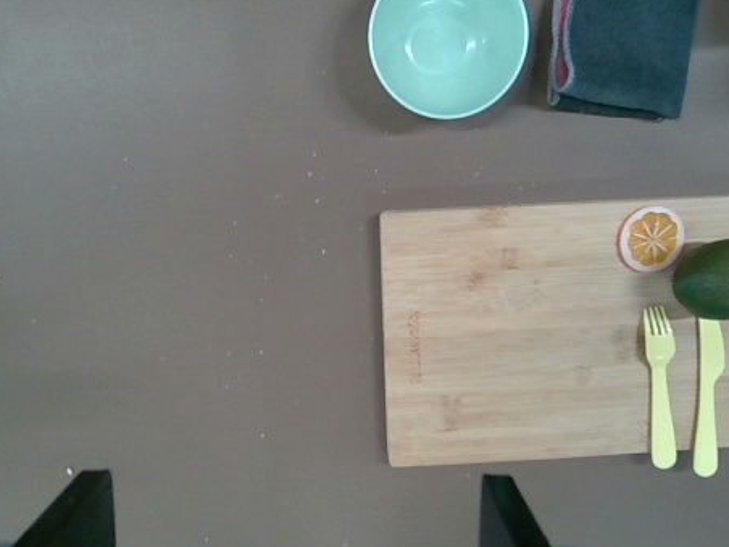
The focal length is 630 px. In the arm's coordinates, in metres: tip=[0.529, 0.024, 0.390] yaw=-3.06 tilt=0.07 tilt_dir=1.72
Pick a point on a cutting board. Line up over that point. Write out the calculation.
Cutting board: at (513, 347)
Where the gripper would land: (325, 249)
Gap right in the picture ≈ 0.165 m
Gap up in the picture ≈ -0.088 m
Picture right, in the arm's axes = (cos(yaw), sin(yaw)) = (cos(-3.06), sin(-3.06)) = (-0.997, -0.082)
Picture up, in the arm's axes = (-sin(yaw), cos(yaw)) = (0.082, -0.997)
Move = gap right × picture right + gap up × picture up = 0.165 × (-0.997, -0.082) + (-0.088) × (0.082, -0.997) = (-0.172, 0.074) m
Target = tip + move = (0.529, 0.024) + (-0.172, 0.074) = (0.357, 0.098) m
Distance to move = √((-0.172)² + 0.074²) = 0.187 m
Lined up to begin with (within 0.02 m)? 0.187 ≥ 0.02, so no
